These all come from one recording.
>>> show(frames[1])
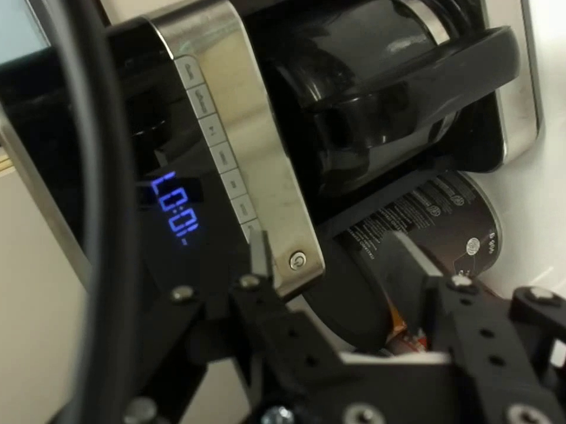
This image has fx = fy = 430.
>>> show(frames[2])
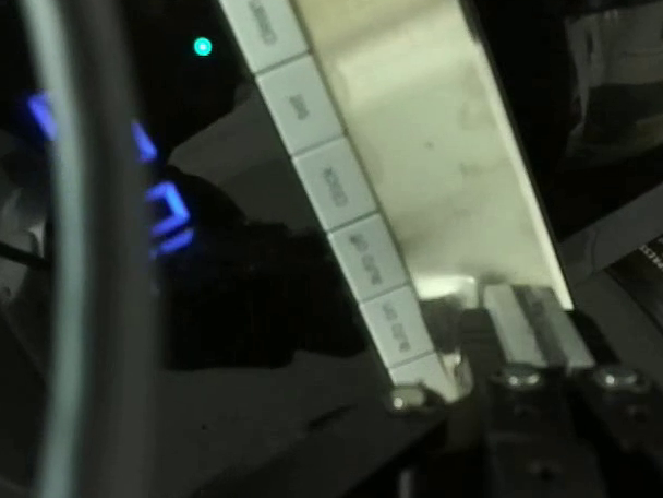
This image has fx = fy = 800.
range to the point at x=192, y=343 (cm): 16.0
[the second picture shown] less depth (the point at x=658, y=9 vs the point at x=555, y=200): point at x=658, y=9
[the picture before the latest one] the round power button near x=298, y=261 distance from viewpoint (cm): 28.1
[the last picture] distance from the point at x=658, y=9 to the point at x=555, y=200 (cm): 6.8
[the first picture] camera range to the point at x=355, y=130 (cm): 24.6
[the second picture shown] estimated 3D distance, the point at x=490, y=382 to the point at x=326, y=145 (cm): 5.6
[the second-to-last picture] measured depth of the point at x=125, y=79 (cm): 21.0
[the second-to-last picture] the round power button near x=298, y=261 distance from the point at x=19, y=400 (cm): 41.6
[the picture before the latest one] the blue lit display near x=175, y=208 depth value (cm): 23.5
